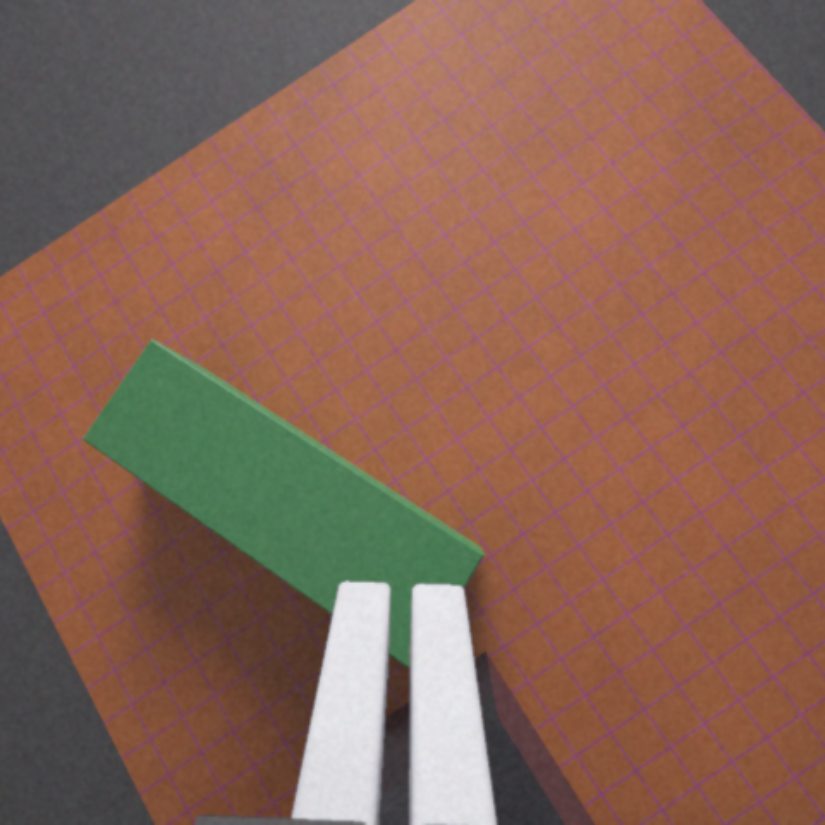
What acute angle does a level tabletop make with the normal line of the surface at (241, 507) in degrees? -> 90°
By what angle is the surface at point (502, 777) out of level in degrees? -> 0°
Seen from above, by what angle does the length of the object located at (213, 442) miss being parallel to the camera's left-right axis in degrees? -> 32°
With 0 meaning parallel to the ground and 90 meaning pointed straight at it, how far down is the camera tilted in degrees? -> 80°
